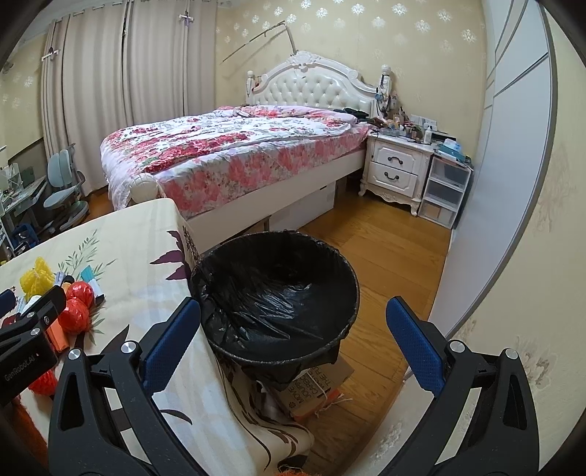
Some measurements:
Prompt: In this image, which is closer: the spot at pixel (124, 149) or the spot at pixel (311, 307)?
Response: The spot at pixel (311, 307).

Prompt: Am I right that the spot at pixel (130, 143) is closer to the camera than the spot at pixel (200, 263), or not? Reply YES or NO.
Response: NO.

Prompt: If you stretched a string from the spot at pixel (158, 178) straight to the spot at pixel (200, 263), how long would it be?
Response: 17.2 in.

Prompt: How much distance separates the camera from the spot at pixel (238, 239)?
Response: 16.7 in.

